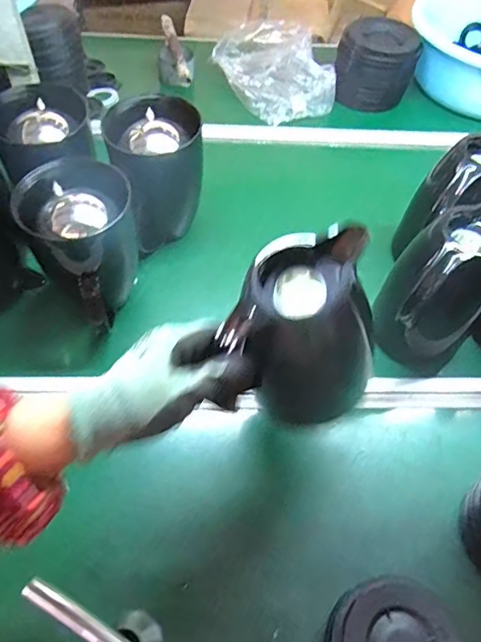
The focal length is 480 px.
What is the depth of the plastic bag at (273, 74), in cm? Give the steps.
Edge pixels: (217, 65), (333, 66)
True size ≈ 23.9 cm
Size in pixels = √((333 − 217)² + (66 − 65)²) = 116 px
Distance from the camera = focal length × true size / size in pixels = 480 × 23.9 / 116 = 98.9 cm
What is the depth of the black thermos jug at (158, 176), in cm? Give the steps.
Edge pixels: (135, 97), (182, 237)
True size ≈ 21.6 cm
Size in pixels = √((182 − 135)² + (237 − 97)²) = 148 px
Distance from the camera = focal length × true size / size in pixels = 480 × 21.6 / 148 = 70.1 cm
